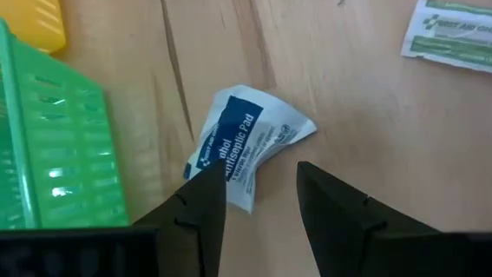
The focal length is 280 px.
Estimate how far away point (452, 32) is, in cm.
9.9
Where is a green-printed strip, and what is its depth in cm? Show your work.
Location: (457, 25)
Endpoints: (456, 66), (468, 5)
Apparent size = sqrt((468 - 456)^2 + (66 - 5)^2) = 62 px
Actual size ≈ 2.2 cm
Distance from the camera = focal length * actual size / apparent size = 280 * 2.2 / 62 = 9.9 cm
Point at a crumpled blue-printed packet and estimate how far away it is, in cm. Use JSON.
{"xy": [246, 144], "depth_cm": 12.3}
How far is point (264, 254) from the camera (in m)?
0.12
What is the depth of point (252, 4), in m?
0.13
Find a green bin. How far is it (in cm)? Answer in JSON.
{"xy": [19, 138], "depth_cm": 8.8}
